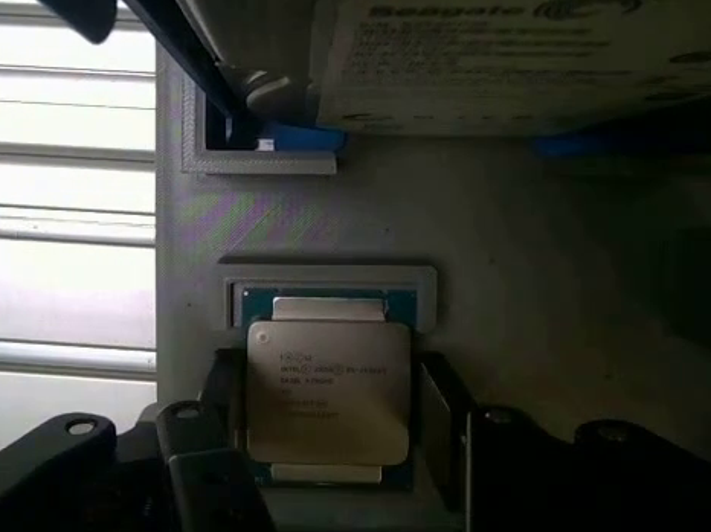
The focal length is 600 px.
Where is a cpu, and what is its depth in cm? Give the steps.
Location: (330, 390)
Edges: (328, 298), (328, 482)
Apparent size = 482 − 298 = 184 px
True size ≈ 4.6 cm
Distance = focal length × true size ÷ apparent size = 600 × 4.6 ÷ 184 = 15.0 cm
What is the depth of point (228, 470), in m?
0.08
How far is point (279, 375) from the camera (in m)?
0.14
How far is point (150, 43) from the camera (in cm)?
17.1
